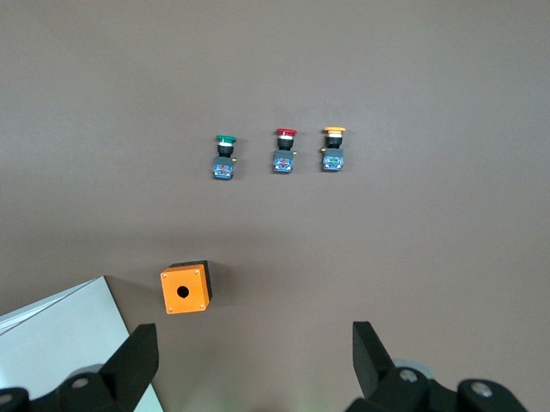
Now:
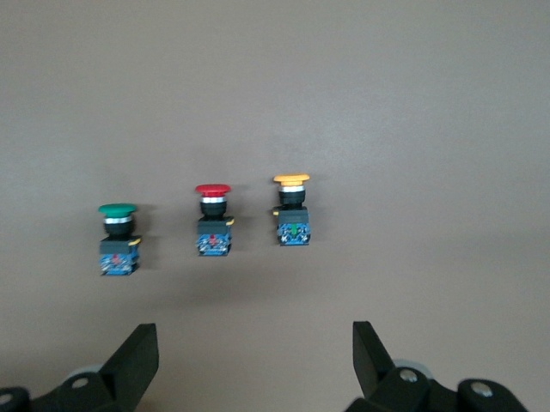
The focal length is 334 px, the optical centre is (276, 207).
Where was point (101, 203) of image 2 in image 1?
[217, 133]
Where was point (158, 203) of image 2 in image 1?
[251, 138]
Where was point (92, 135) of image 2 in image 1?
[216, 92]
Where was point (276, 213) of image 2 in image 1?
[323, 149]
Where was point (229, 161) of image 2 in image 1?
[297, 117]
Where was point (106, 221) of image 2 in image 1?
[220, 144]
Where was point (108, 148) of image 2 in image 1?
[225, 101]
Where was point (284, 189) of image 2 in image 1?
[330, 135]
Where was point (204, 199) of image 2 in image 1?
[281, 136]
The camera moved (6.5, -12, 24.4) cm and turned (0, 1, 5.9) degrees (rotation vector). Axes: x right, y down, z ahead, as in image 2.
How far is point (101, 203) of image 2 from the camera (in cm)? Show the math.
Match in image 1: (217, 133)
Lens distortion: small
Corrected for the turn = (217, 133) rotated by (0, -1, -5.9) degrees = (204, 140)
Shift in x = 204 - 101 = 103 px
Pixels from centre = 204 - 276 = -72 px
Depth = (focal length · move right - pixels from centre · move ahead) / shift = (334 · 6.5 - (-72) · 24.4) / 103 = (2171 - (-1756.8)) / 103 = 3927.8 / 103 = 38.1 cm
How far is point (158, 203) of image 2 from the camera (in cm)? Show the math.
Match in image 1: (251, 138)
Lens distortion: small
Corrected for the turn = (251, 138) rotated by (0, -1, -5.9) degrees = (238, 141)
Shift in x = 238 - 158 = 80 px
Pixels from centre = 238 - 276 = -38 px
Depth = (focal length · move right - pixels from centre · move ahead) / shift = (334 · 6.5 - (-38) · 24.4) / 80 = (2171 - (-927.2)) / 80 = 3098.2 / 80 = 38.7 cm
